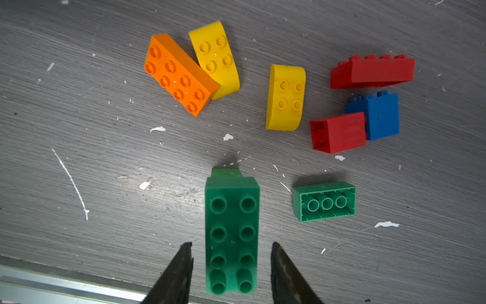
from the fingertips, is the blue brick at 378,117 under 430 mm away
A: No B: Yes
B

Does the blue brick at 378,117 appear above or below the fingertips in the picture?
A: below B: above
B

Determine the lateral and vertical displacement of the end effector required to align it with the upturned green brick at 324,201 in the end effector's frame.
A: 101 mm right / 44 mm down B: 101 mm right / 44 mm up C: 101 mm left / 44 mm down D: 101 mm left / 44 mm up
A

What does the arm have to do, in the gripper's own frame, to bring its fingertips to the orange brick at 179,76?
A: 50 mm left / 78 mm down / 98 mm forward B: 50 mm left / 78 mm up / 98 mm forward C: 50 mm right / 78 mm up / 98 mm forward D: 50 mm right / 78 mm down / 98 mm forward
B

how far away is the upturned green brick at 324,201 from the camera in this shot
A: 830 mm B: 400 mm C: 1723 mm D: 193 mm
D

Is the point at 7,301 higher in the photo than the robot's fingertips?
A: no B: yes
A

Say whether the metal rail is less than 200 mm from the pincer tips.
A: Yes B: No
B

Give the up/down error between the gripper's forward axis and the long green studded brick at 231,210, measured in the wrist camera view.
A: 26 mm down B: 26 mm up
B

